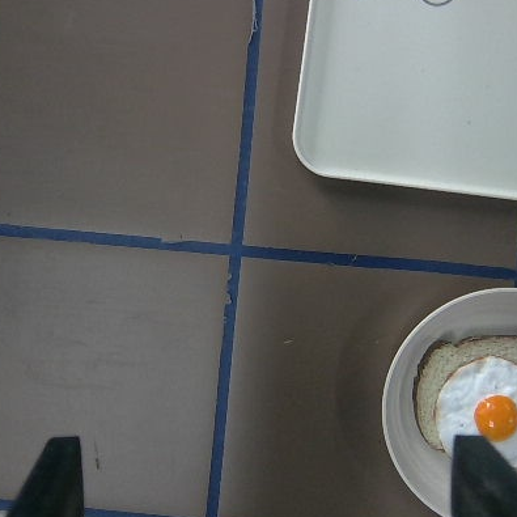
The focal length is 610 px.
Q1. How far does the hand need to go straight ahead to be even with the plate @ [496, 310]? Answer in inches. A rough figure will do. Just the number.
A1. 13

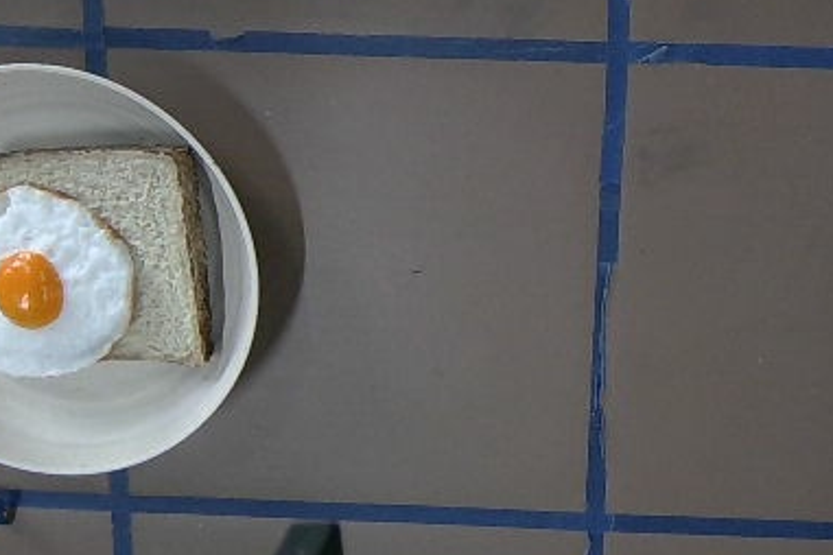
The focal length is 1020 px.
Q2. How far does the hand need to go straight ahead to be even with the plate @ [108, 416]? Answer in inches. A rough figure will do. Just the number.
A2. 13

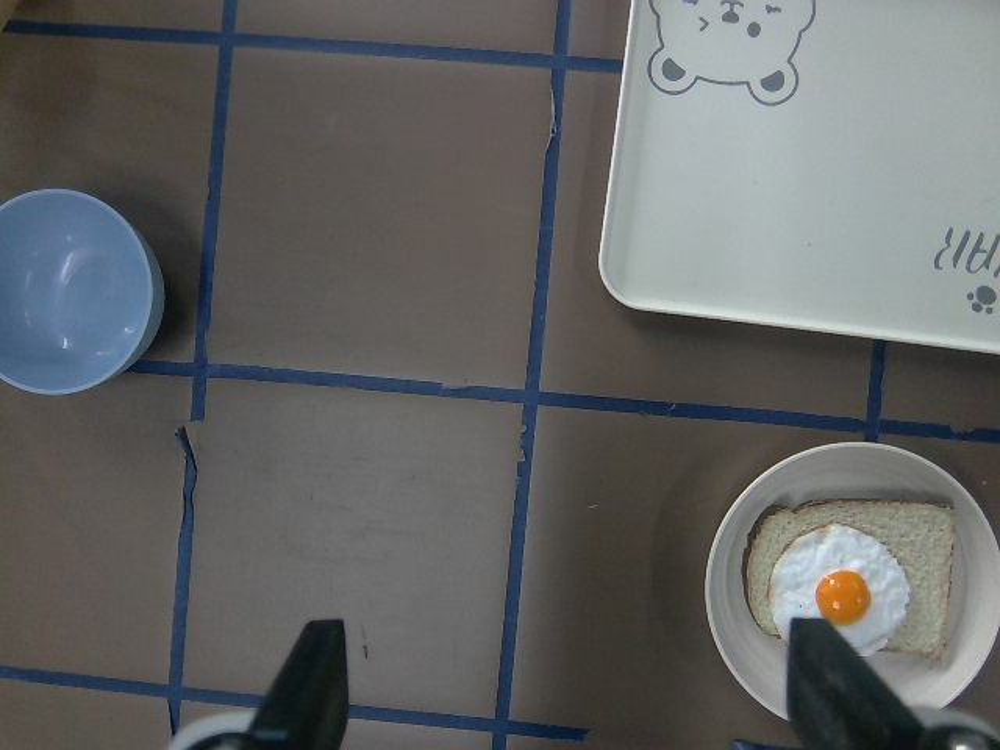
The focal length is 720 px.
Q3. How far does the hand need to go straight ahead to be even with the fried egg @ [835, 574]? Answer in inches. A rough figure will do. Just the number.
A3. 12

